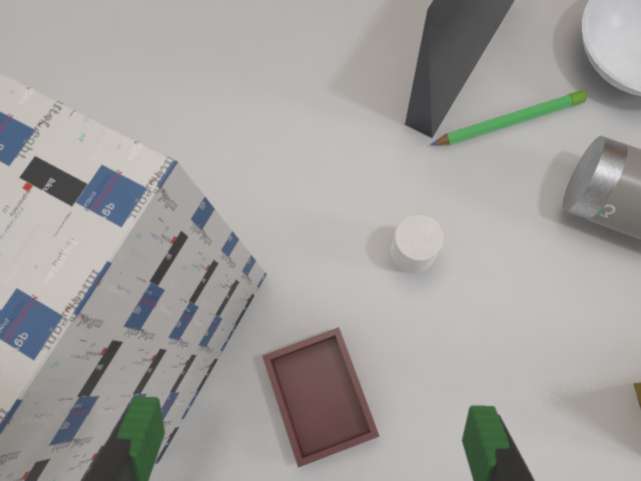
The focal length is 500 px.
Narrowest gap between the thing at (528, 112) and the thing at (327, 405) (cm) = 15.8
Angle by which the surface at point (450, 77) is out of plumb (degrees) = 11
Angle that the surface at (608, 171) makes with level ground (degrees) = 16
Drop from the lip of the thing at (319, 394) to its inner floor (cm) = 1.5
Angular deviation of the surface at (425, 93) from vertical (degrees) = 0
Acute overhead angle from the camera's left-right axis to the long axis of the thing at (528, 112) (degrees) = 18
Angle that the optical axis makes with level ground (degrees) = 74
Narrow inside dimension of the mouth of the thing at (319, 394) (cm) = 4.7
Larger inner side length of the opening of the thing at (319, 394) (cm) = 6.5
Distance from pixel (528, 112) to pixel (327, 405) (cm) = 26.5
